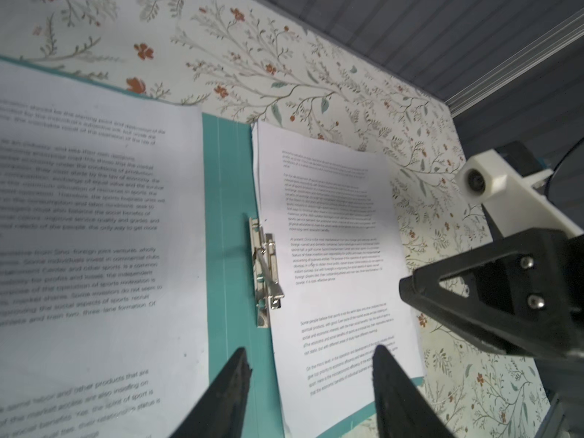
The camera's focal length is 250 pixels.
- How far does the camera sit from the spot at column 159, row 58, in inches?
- 10 in
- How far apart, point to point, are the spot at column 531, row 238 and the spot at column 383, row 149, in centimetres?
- 31 cm
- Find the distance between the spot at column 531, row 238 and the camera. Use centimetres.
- 14 cm
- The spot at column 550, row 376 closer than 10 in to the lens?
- no
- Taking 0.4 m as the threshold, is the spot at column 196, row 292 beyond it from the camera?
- no
